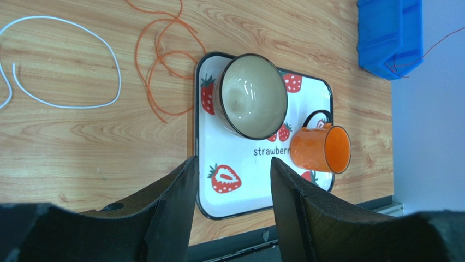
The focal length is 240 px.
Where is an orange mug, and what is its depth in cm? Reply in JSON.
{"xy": [320, 144], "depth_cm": 42.0}
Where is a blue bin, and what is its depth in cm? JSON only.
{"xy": [389, 17], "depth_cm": 60.3}
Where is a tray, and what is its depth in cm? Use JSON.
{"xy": [234, 158], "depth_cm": 40.5}
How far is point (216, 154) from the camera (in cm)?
38.3
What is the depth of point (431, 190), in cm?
74.1
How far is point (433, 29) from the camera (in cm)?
76.1
